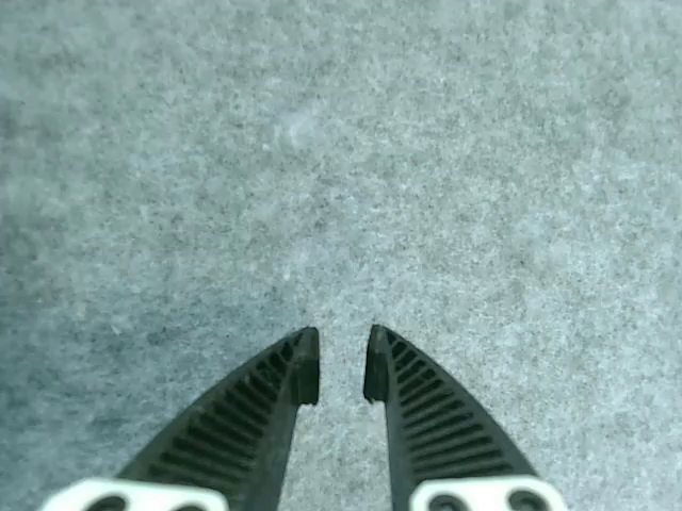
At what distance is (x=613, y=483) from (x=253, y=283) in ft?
0.508

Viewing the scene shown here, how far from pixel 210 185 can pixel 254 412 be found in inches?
3.31

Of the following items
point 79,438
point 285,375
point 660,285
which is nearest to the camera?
point 285,375

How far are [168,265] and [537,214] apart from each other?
5.66 inches

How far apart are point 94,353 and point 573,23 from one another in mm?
236

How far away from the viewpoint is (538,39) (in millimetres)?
214

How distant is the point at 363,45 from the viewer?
18.6 cm

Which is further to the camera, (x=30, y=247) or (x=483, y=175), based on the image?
(x=483, y=175)

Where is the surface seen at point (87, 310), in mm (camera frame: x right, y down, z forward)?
(-74, 19, 144)

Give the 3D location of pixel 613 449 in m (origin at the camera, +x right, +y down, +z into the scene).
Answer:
(0.105, 0.078, 0.186)

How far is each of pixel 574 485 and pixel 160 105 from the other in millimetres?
199

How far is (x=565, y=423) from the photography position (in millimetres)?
184

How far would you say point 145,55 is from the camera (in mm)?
160

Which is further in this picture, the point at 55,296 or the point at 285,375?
the point at 55,296

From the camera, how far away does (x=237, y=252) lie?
159 mm

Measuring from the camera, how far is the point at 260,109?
0.169 meters

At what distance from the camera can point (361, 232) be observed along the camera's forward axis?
17.3 centimetres

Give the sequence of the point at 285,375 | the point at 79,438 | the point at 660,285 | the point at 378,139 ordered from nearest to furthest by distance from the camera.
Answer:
the point at 285,375
the point at 79,438
the point at 378,139
the point at 660,285

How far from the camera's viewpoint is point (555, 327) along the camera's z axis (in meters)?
0.192

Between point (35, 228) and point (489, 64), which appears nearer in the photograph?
point (35, 228)

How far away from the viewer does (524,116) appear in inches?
8.07

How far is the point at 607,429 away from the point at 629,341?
38 millimetres

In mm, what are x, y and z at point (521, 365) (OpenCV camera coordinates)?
(69, 45, 185)
